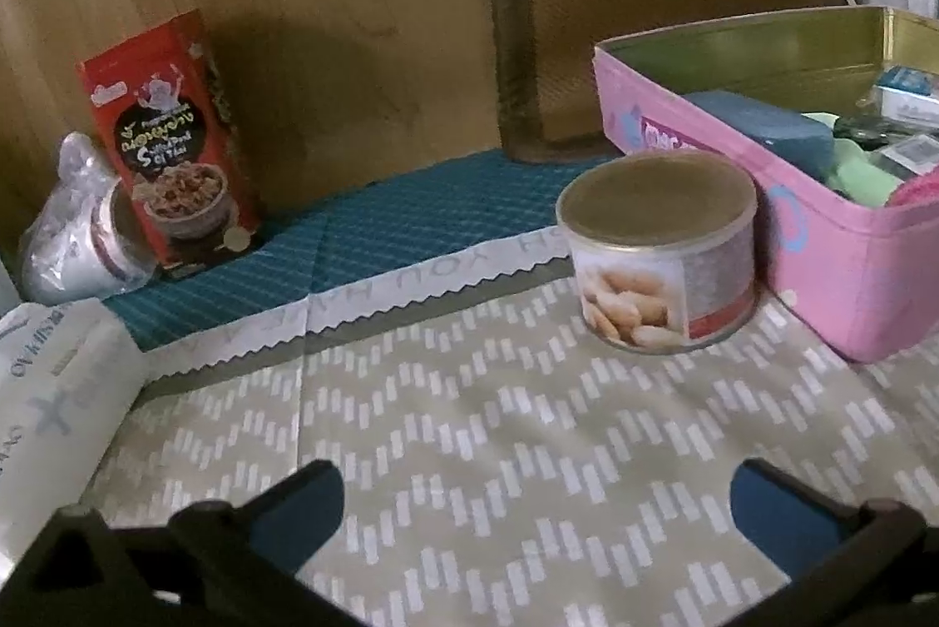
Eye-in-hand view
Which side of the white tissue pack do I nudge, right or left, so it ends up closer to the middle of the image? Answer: left
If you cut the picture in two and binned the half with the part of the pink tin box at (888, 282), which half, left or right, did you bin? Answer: right
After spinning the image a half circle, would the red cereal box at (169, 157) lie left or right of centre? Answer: right
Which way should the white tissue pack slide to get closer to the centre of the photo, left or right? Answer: right
